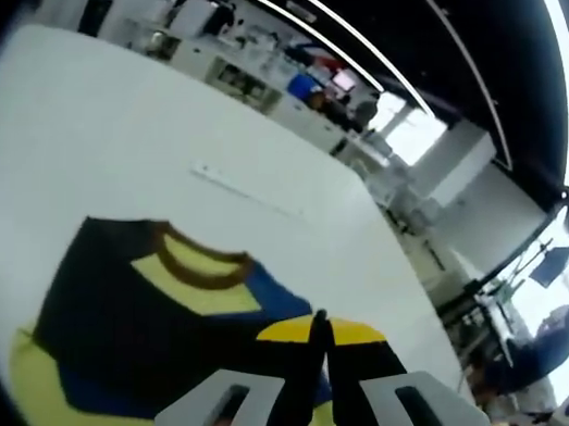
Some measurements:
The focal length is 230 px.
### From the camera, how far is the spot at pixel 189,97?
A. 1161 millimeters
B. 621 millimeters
B

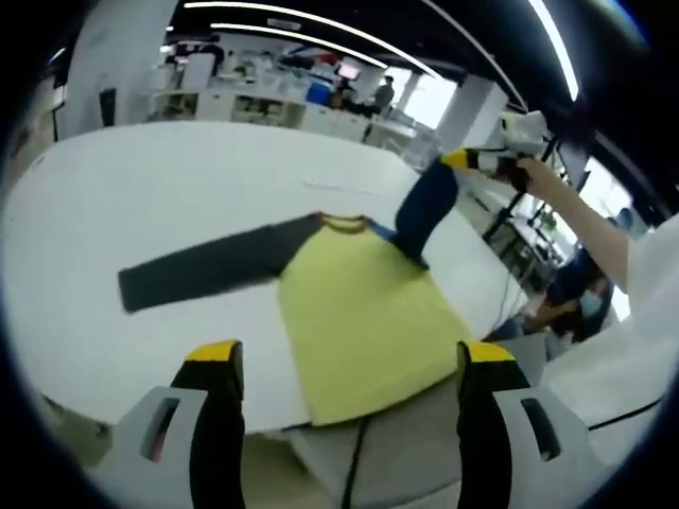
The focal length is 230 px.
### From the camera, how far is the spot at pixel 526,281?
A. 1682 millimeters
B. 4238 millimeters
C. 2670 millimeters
A

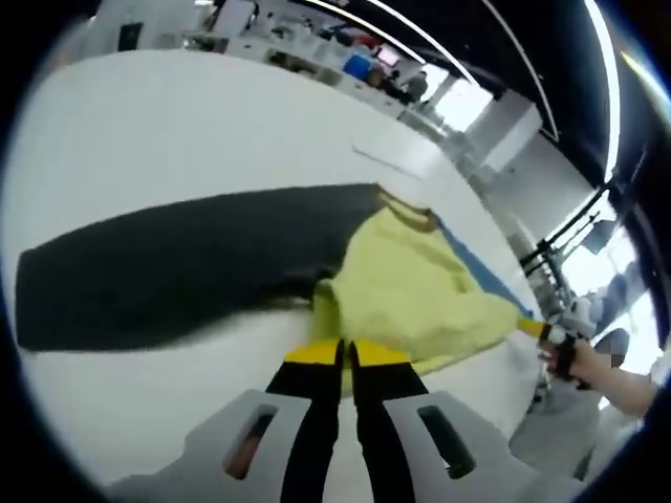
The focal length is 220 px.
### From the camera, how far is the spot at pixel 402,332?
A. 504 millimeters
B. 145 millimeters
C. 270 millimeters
B

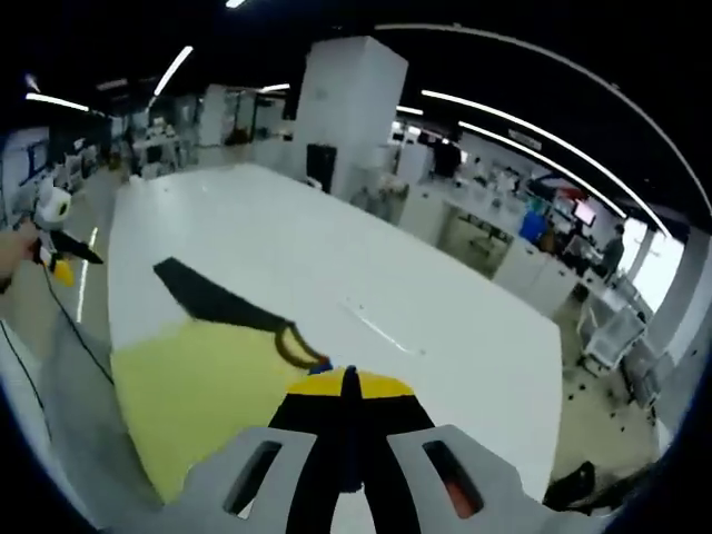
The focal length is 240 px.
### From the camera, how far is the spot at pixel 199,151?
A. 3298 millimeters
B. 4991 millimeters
B

